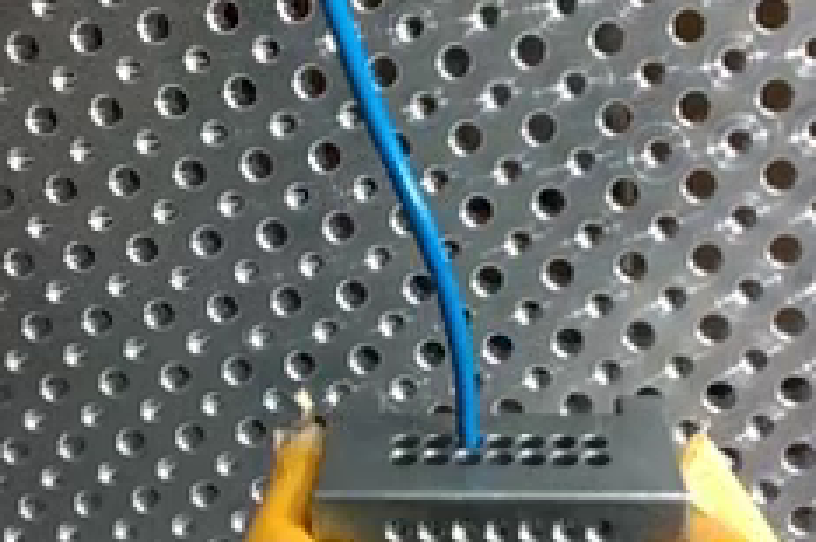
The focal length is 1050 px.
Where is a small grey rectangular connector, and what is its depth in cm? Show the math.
Pixel: (548, 505)
Endpoints: (316, 489), (684, 489)
Span in the image = 684 − 316 = 368 px
Actual span ≈ 4.3 cm
Distance = focal length × actual span ÷ span in the image = 1050 × 4.3 ÷ 368 = 12.3 cm
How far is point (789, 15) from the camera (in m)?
0.261
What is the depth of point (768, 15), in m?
0.264
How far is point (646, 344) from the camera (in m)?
0.295
